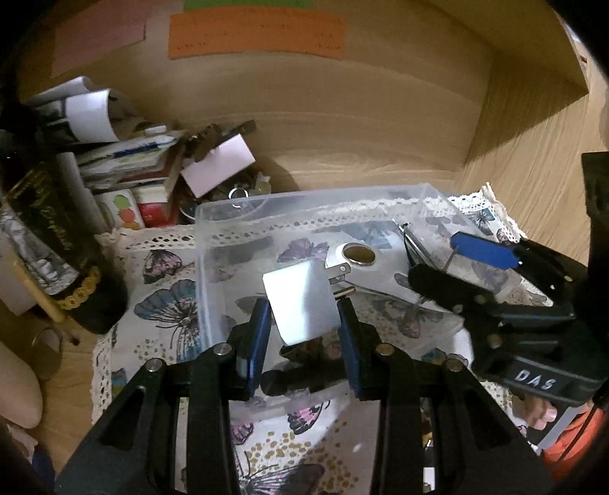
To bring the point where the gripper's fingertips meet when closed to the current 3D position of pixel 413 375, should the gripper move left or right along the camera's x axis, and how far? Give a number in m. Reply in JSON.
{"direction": "right", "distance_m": 0.036}

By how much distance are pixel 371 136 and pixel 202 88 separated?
0.24 meters

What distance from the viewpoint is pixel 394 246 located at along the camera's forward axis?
27.4 cm

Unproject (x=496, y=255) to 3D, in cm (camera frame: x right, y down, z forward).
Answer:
(14.3, 0.7, 12.9)

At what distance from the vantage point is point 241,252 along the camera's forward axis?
0.781ft

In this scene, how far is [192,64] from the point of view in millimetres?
180

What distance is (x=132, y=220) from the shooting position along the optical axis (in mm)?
174

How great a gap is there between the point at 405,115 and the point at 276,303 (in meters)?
0.34

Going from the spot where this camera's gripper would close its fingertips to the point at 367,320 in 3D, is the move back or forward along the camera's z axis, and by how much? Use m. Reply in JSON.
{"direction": "forward", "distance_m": 0.066}

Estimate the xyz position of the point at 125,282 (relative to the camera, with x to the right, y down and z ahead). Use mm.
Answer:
(-187, 38, 190)

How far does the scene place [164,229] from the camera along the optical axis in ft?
0.64

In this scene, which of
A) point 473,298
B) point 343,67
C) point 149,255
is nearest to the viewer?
point 473,298

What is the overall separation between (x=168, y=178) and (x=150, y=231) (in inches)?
2.05

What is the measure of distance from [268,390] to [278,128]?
283 millimetres

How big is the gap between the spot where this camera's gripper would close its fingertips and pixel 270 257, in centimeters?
11.7

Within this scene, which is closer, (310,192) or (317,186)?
(310,192)

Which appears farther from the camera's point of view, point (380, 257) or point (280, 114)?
point (280, 114)

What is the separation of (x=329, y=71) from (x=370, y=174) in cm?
18.2

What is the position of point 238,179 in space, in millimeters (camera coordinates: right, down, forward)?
(-72, -73, 244)

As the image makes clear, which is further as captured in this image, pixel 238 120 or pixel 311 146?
pixel 311 146

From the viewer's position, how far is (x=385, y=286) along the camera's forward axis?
19.9cm

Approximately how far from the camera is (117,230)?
16.4 cm

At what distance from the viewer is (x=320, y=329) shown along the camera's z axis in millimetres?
101

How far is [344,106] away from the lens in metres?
0.27

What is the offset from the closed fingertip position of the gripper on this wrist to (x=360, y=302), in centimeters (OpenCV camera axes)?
(5.3, 1.9, 8.0)

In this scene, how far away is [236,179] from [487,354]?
0.26m

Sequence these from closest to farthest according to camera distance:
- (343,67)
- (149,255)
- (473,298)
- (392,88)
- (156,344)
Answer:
(473,298)
(156,344)
(149,255)
(343,67)
(392,88)
